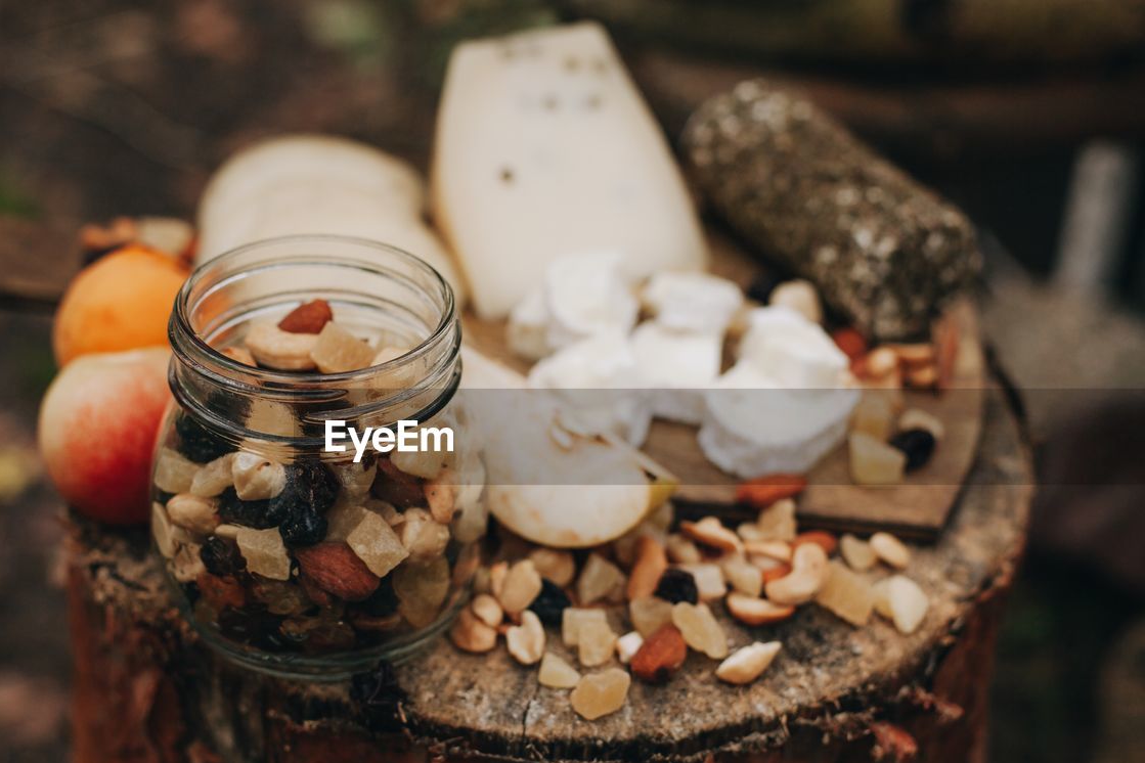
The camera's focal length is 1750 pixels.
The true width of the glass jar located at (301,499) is 3.6 in.
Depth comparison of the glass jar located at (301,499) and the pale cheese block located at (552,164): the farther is the pale cheese block.
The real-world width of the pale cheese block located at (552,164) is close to 4.5 in.
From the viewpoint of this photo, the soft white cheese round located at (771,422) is 22.9 in away.
